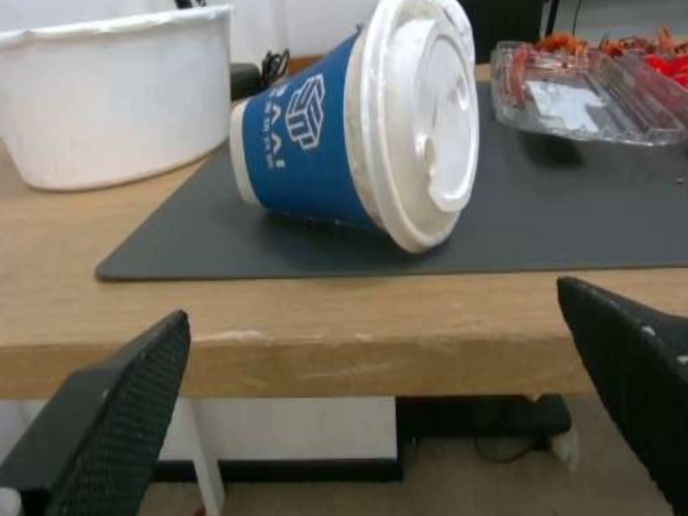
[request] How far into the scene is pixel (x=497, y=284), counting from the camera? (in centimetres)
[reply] approx. 19.9 centimetres
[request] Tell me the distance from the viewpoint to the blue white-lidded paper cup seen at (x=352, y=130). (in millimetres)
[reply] approx. 189 millimetres
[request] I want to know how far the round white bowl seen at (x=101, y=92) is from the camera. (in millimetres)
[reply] approx. 328 millimetres
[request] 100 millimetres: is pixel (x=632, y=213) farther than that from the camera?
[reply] yes
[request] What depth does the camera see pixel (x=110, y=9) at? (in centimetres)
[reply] approx. 77.9 centimetres
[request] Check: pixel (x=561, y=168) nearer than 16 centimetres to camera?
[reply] no
